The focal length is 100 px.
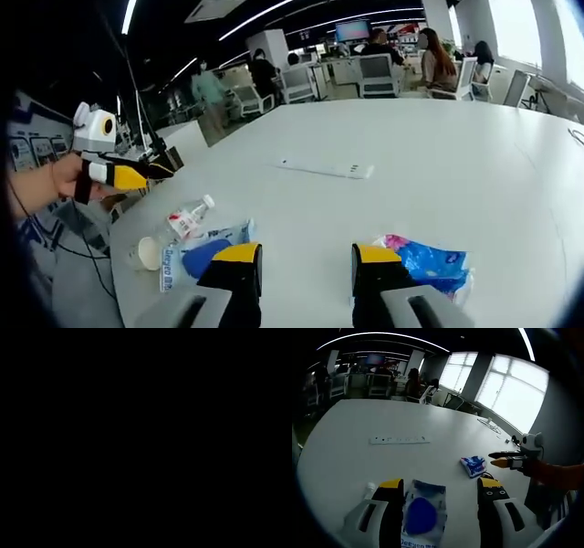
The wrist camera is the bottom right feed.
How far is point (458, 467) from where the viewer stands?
0.393 m

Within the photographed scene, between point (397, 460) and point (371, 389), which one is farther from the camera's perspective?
point (371, 389)

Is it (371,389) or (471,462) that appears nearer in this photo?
(471,462)

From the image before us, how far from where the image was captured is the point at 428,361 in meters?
4.847

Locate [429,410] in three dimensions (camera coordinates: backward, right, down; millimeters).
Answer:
(-864, -102, -244)

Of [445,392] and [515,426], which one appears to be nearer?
[515,426]

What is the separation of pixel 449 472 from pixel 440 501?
0.138 meters

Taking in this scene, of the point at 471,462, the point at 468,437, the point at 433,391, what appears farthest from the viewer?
the point at 433,391

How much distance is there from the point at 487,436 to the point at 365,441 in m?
0.957

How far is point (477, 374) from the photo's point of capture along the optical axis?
235.2 centimetres

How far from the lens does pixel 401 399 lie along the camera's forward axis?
5.665 ft

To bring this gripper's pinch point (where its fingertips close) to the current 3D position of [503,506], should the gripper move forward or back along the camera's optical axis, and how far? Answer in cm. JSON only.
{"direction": "back", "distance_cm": 7.7}

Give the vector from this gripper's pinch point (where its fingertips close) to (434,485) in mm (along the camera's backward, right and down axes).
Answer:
(-133, -16, 89)

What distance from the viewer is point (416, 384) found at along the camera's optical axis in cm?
173.6

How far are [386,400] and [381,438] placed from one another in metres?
0.560

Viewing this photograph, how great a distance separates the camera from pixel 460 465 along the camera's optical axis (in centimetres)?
41.0

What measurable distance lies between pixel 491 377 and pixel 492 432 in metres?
2.054

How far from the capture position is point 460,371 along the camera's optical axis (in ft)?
9.950

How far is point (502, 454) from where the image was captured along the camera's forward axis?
0.859 feet

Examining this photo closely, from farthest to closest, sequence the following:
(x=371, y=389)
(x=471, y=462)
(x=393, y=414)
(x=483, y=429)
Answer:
1. (x=371, y=389)
2. (x=483, y=429)
3. (x=393, y=414)
4. (x=471, y=462)

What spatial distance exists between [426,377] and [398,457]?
6016 mm

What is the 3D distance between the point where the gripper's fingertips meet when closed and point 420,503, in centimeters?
16.4

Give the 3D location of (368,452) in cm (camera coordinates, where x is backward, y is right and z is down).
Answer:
(-27.9, -26.7, 5.6)

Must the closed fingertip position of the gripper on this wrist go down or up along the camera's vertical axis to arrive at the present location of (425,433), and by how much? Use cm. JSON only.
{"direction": "up", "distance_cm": 7.0}

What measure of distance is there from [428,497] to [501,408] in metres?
2.504

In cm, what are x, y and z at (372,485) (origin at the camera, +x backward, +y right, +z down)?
(-17.0, -17.0, 12.0)

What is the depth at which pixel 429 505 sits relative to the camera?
0.215 metres
